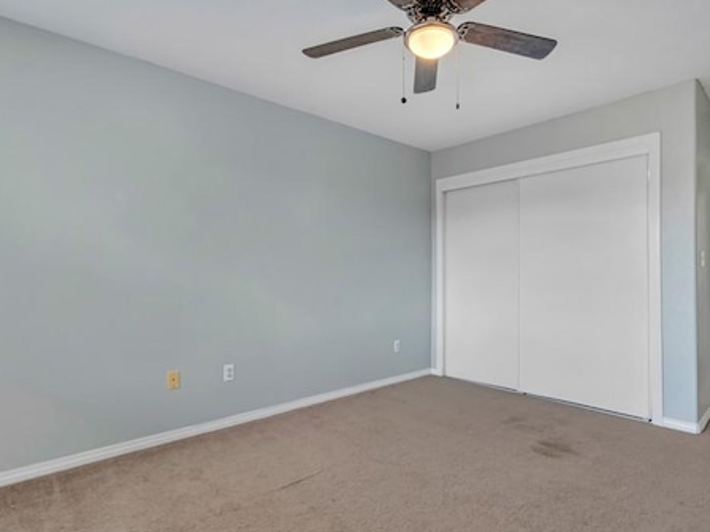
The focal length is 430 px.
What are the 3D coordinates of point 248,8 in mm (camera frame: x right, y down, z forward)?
(-516, -1281, 2211)

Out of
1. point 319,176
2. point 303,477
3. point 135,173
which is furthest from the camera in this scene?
point 319,176

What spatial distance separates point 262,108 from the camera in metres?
3.37

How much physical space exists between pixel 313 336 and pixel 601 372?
2338 millimetres

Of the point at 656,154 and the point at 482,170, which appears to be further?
the point at 482,170

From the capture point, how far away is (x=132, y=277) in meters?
2.79

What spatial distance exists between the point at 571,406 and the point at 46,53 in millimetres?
4237

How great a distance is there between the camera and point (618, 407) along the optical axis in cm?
307

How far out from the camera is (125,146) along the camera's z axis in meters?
2.78

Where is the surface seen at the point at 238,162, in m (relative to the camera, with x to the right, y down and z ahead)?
(-0.83, -0.76, 3.24)

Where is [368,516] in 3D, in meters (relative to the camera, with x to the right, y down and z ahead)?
(0.07, 1.13, 1.92)

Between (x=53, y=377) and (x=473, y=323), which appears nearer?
(x=53, y=377)

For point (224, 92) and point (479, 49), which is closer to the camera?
point (479, 49)

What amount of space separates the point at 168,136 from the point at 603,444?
3436mm

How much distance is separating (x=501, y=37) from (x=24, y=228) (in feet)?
8.50

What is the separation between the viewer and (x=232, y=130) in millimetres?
3219

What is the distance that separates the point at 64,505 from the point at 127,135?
2027 millimetres

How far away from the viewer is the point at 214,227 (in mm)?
3121

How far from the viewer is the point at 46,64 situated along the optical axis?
2552 millimetres

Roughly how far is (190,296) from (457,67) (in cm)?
231

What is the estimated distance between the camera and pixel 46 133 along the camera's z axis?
8.34ft

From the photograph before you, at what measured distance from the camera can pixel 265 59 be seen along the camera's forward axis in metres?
2.73

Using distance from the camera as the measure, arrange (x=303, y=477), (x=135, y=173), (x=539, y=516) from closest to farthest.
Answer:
1. (x=539, y=516)
2. (x=303, y=477)
3. (x=135, y=173)
